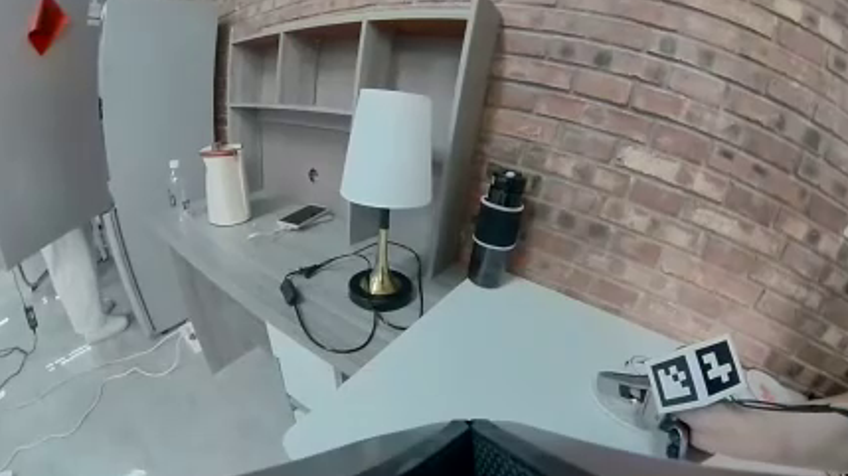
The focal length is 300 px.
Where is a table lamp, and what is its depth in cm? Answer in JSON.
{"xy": [388, 149], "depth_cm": 41.7}
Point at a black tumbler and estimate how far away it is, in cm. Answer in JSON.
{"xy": [499, 220], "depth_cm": 58.2}
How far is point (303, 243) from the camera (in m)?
0.718
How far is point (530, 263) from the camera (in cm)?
72.2
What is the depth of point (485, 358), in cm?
47.7
